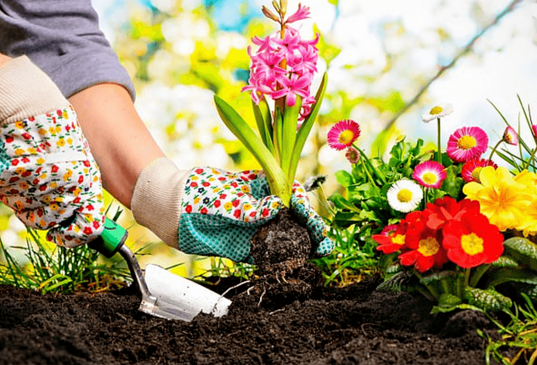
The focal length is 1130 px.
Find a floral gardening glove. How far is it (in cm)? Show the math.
Position in the image: (236, 213)
Opposite edges: (180, 210), (321, 218)
Size in the image = √((321 - 180)² + (218 - 210)²) = 141 px
True size ≈ 15.6 cm
Depth = focal length · true size / size in the image = 1130 · 15.6 / 141 = 125.0 cm
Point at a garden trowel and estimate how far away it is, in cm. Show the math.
Position in the image: (161, 282)
Opposite edges: (96, 238), (221, 316)
Size in the image = √((221 - 96)² + (316 - 238)²) = 147 px
True size ≈ 15.4 cm
Depth = focal length · true size / size in the image = 1130 · 15.4 / 147 = 118.4 cm
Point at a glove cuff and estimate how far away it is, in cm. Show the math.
Position in the image: (159, 198)
Opposite edges: (160, 238), (161, 157)
Size in the image = √((161 - 160)² + (238 - 157)²) = 81 px
True size ≈ 9.3 cm
Depth = focal length · true size / size in the image = 1130 · 9.3 / 81 = 129.7 cm
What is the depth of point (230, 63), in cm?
174.6
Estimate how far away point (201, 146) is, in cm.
172.5
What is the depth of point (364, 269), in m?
1.328
